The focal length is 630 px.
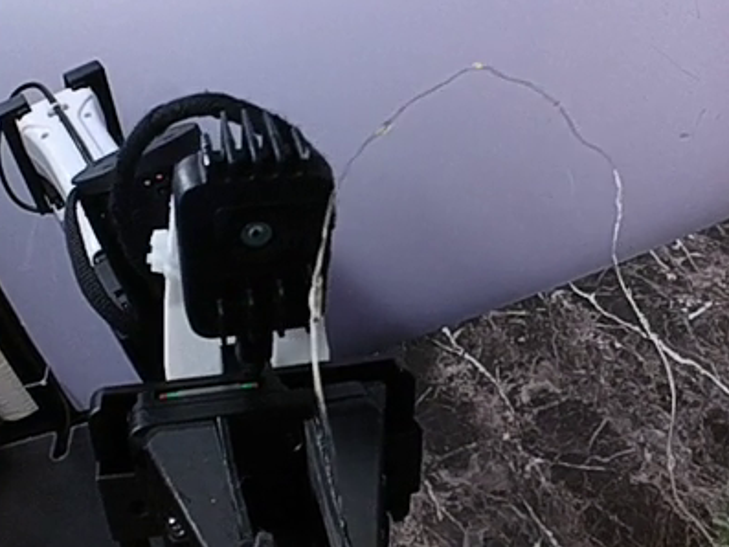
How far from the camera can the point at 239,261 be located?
0.478 ft

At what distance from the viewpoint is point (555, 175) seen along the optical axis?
72.0 centimetres

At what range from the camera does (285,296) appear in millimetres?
155

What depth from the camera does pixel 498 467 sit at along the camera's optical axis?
0.535m

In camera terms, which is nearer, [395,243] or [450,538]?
[450,538]

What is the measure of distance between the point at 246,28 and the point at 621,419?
0.510 meters

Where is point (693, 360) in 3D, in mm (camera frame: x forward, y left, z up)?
(569, -329, -90)

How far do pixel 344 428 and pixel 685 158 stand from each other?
0.752m

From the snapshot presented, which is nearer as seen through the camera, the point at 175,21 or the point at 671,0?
the point at 175,21

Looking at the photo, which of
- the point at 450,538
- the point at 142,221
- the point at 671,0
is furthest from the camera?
the point at 671,0

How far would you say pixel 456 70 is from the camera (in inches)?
24.85

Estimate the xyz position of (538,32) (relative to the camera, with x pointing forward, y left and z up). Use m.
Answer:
(0.629, -0.189, 0.260)

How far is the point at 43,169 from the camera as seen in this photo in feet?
1.369

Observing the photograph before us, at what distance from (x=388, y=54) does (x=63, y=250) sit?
15.95 inches

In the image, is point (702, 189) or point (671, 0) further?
point (702, 189)

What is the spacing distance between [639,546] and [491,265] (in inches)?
15.94

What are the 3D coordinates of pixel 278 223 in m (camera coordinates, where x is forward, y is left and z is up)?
(0.141, 0.019, 0.011)

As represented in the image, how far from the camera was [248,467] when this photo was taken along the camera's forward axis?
176 mm

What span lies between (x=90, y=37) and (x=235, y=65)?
14.6 cm

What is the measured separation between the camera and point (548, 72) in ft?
2.142

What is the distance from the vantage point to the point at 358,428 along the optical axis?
166 millimetres

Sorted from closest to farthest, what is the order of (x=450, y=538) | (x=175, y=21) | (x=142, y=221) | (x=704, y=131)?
(x=142, y=221)
(x=450, y=538)
(x=175, y=21)
(x=704, y=131)

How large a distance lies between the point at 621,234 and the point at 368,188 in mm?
355
